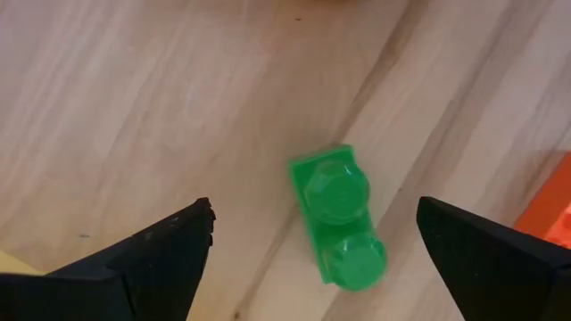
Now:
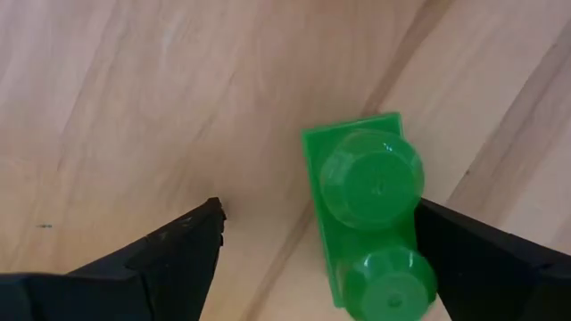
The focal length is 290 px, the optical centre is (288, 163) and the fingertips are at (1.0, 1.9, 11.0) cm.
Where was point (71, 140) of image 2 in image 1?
[110, 167]
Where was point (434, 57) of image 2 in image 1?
[377, 107]
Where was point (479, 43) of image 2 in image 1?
[405, 99]
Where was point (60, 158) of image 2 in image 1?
[99, 180]
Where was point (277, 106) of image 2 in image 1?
[268, 141]
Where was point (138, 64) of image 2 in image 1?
[166, 112]
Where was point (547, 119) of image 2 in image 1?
[449, 151]
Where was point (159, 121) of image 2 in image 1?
[179, 153]
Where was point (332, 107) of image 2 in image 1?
[309, 140]
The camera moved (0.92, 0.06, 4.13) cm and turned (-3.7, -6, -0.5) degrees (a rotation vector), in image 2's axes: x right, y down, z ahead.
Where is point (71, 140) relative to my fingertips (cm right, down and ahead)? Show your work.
Same point in image 1: (110, 167)
Lens distortion: small
Without the rotation = (110, 167) rotated by (3.7, 6, 0.5) degrees = (149, 147)
Parallax in x = 149 − 71 = 78 px
Pixels from centre = 149 − 288 = -139 px
Depth = (focal length × move right − pixels from centre × move ahead) / parallax = (290 × 0.92 − (-139) × 4.13) / 78 = (266.8 − (-574.07)) / 78 = 840.87 / 78 = 10.8 cm
Right of the camera = (x − centre x) × depth / focal length = (71 − 288) × 10.8 / 290 = -8.1 cm
Down from the camera = (y − centre y) × depth / focal length = (140 − 163) × 10.8 / 290 = -0.9 cm
Offset = (right, down, depth) − fingertips = (-8.1, -0.9, 10.8) − (1.0, 1.9, 11.0) = (-9.1, -2.8, -0.2) cm
If I closed now, would that point be between the fingertips? no
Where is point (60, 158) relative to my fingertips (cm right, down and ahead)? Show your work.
Same point in image 1: (99, 180)
Lens distortion: small
Without the rotation = (99, 180) rotated by (3.7, 6, 0.5) degrees = (140, 159)
Parallax in x = 140 − 60 = 80 px
Pixels from centre = 140 − 288 = -148 px
Depth = (focal length × move right − pixels from centre × move ahead) / parallax = (290 × 0.92 − (-148) × 4.13) / 80 = (266.8 − (-611.24)) / 80 = 878.04 / 80 = 11.0 cm
Right of the camera ≈ -8.8 cm
Down from the camera ≈ -0.2 cm
Offset = (right, down, depth) − fingertips = (-8.8, -0.2, 11.0) − (1.0, 1.9, 11.0) = (-9.8, -2.1, 0.0) cm
If I closed now, would that point be between the fingertips? no
